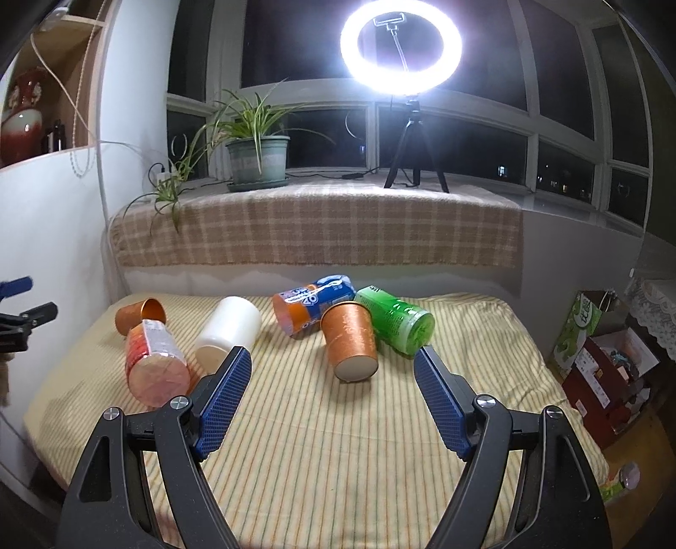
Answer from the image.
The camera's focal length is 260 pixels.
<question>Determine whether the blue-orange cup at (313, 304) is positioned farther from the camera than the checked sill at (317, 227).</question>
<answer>No.</answer>
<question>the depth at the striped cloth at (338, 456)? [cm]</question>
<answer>20.9</answer>
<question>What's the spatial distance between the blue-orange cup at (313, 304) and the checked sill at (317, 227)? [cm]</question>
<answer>14.5</answer>
